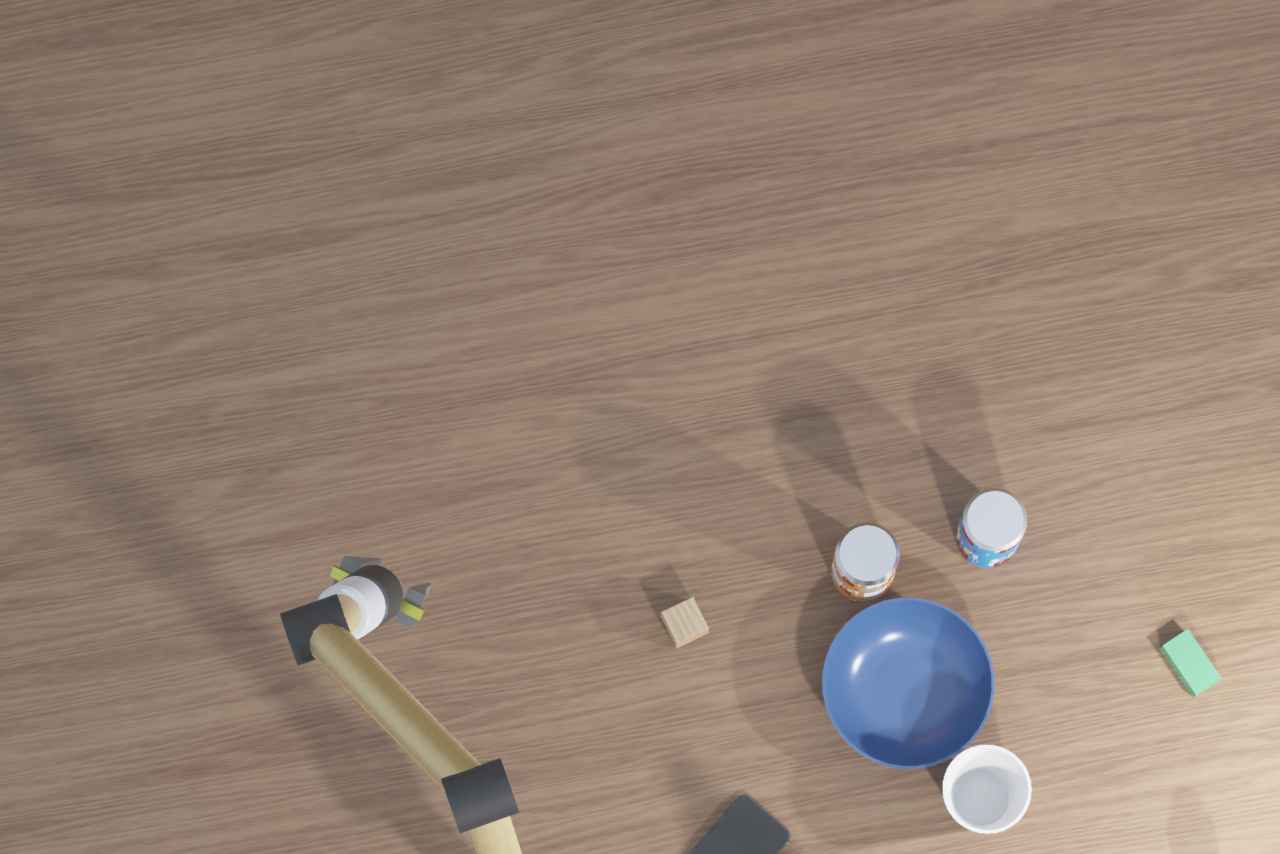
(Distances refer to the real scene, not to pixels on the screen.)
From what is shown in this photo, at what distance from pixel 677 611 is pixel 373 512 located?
341 millimetres

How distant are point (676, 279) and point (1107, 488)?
19.97 inches

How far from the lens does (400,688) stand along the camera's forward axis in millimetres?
4383

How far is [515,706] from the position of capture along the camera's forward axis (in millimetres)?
5024

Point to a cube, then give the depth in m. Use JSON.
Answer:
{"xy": [684, 622], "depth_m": 5.002}

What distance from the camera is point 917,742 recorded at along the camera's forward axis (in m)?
5.006

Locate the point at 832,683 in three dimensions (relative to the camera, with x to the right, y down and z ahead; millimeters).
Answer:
(200, 267, 4999)

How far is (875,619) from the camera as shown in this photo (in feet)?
16.445

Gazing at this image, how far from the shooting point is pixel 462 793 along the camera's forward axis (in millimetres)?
4262

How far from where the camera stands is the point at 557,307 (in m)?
5.101

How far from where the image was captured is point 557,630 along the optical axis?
198.36 inches

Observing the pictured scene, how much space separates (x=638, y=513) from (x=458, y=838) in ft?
1.282

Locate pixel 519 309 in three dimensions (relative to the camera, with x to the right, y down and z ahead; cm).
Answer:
(-12.8, -12.5, 510.1)

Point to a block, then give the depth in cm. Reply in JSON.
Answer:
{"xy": [1190, 663], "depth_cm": 500.7}

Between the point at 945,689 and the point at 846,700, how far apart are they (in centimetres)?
10.5

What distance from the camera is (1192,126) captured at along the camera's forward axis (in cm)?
513.6
